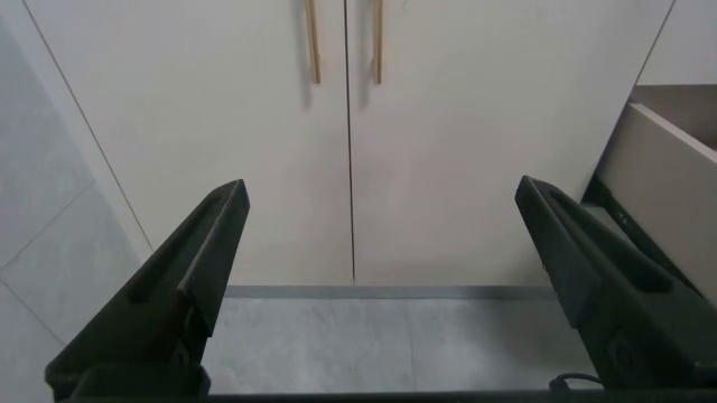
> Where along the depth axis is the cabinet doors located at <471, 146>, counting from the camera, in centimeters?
56.4 cm
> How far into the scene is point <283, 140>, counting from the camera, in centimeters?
56.4 cm
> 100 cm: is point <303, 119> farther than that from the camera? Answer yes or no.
no
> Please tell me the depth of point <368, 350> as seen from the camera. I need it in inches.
30.4 in
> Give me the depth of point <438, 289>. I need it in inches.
33.3 in
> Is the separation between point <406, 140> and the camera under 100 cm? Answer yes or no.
yes
